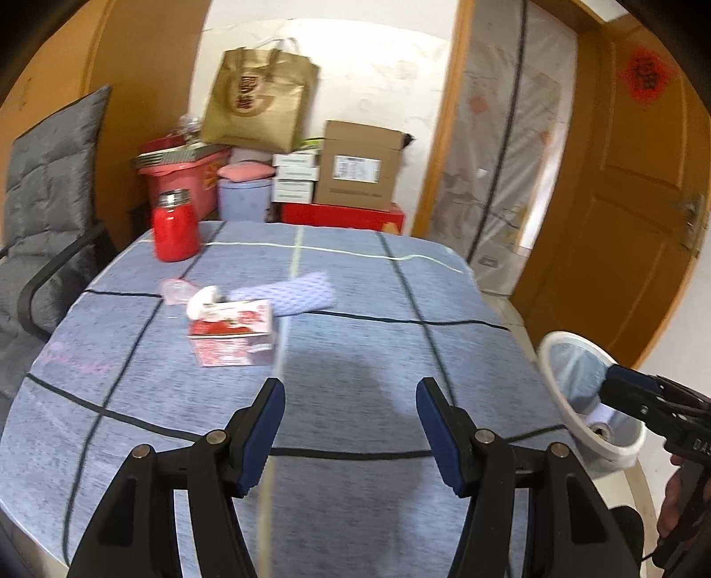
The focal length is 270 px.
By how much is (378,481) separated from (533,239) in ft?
5.445

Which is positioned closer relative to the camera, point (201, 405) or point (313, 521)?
point (313, 521)

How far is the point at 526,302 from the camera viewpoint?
1346 millimetres

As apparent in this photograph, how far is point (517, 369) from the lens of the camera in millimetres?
272

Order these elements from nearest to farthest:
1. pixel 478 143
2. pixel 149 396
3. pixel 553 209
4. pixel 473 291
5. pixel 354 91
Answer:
pixel 149 396
pixel 473 291
pixel 354 91
pixel 478 143
pixel 553 209

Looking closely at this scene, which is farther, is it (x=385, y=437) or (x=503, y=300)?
(x=503, y=300)

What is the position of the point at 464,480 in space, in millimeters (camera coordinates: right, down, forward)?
(31, 47, 61)

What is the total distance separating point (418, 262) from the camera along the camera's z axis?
444mm

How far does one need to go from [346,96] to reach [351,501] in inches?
41.22

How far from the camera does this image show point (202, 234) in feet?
1.411

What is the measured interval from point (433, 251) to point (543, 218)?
4.096 ft

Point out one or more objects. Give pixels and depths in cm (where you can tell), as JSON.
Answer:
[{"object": "crumpled clear wrapper", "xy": [177, 289]}, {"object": "pale blue waffle cloth", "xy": [288, 291], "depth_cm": 27.6}, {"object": "red jar", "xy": [174, 227], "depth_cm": 32.8}, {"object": "gold paper bag", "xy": [261, 98], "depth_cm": 53.9}, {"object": "pink tub", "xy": [186, 174], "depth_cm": 59.1}, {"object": "red-and-white tissue box", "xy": [230, 331], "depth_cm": 20.9}]

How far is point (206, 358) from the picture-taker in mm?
210

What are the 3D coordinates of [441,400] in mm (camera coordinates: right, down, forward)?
(34, 35, 98)

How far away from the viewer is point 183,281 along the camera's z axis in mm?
244

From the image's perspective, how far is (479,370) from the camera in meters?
0.263

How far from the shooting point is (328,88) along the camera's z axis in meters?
0.711

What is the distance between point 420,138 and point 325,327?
87.9 cm
